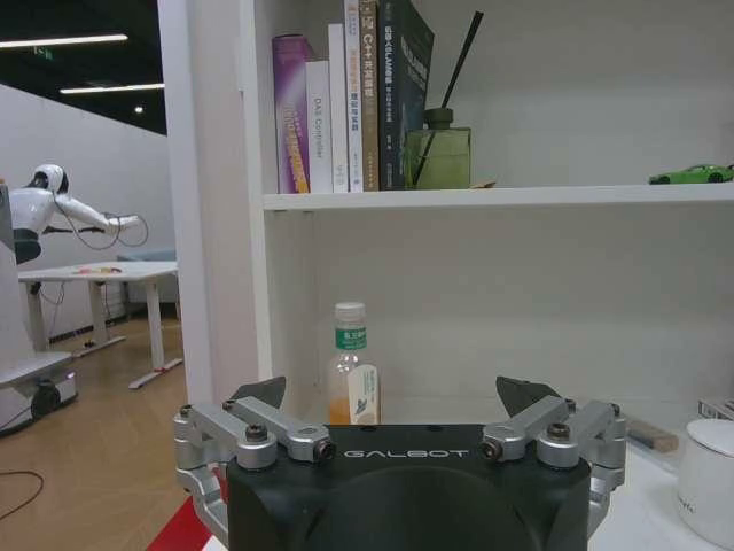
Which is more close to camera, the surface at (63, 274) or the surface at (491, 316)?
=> the surface at (491, 316)
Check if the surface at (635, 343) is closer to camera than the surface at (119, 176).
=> yes
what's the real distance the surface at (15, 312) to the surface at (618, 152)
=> 2.86 metres
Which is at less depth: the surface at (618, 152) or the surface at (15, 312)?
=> the surface at (618, 152)
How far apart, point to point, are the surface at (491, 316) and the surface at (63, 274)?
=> 3.32 metres
